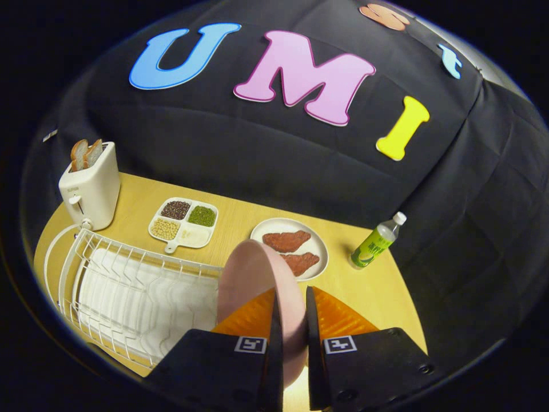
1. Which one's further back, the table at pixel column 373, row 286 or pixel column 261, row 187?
Pixel column 261, row 187
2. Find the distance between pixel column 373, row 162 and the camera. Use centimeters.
59.1 centimeters
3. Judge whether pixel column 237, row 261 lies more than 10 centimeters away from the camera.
Yes
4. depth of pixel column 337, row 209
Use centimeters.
72.7 centimeters
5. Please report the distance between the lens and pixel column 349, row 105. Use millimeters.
447 millimeters
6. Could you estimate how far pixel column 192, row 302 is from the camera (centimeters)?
27.8 centimeters
